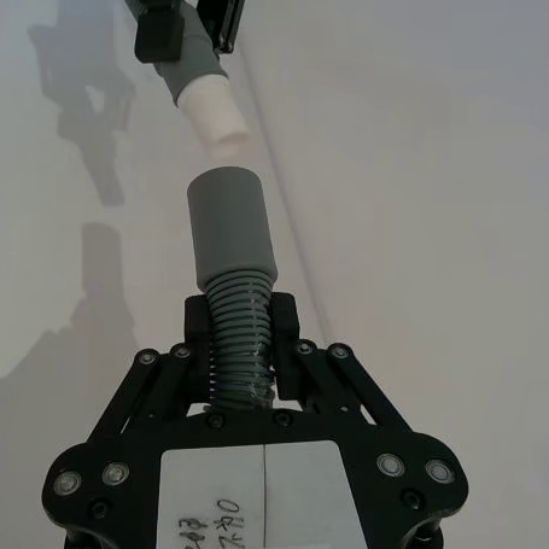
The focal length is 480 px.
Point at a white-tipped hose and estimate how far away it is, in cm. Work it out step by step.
Pixel: (208, 103)
Opposite edges: (194, 79), (240, 150)
Apparent size = sqrt((240 - 194)^2 + (150 - 79)^2) = 85 px
True size: about 3.3 cm
Distance from the camera = focal length * true size / apparent size = 480 * 3.3 / 85 = 18.6 cm
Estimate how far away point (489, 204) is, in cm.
43.6
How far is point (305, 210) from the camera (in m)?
0.488
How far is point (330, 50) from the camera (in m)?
0.559
